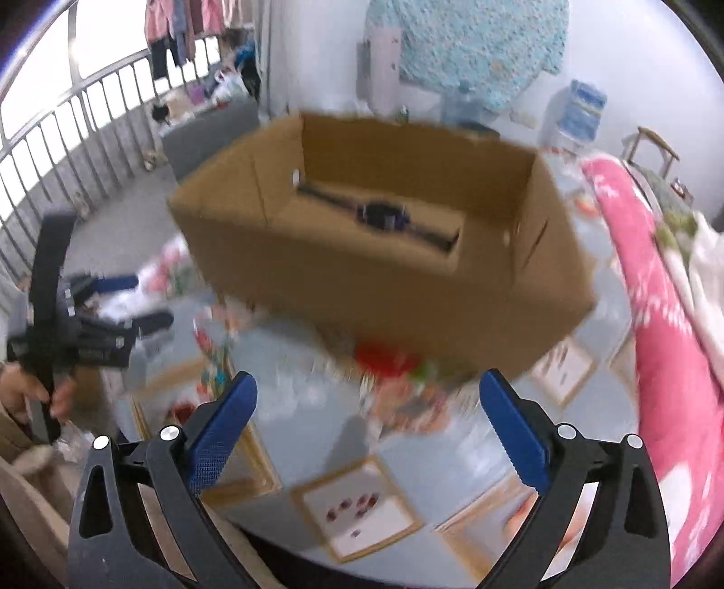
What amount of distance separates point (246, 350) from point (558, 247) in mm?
294

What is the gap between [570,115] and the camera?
3.630 ft

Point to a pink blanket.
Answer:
(665,317)

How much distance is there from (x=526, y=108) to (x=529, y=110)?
23 mm

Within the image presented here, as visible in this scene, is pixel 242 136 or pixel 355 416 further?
pixel 242 136

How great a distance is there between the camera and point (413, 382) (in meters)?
0.222

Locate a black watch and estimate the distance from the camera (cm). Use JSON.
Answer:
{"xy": [385, 215], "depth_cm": 33.5}

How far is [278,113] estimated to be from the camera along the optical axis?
146.0 cm

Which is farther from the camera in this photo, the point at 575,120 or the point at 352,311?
the point at 575,120

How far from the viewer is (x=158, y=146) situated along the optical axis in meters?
1.506

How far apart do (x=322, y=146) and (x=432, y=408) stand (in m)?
0.341

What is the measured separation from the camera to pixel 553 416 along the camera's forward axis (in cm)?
18.2

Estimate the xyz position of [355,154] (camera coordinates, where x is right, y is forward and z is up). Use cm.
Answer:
(-1.9, 33.5, 19.1)

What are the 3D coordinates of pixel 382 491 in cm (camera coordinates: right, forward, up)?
(0.9, 16.5, -13.9)

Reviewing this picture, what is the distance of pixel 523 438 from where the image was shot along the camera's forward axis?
6.8 centimetres

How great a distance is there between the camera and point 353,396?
218 mm

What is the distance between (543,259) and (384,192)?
23.5 centimetres

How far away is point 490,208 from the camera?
330mm

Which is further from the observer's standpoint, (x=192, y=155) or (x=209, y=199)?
(x=192, y=155)
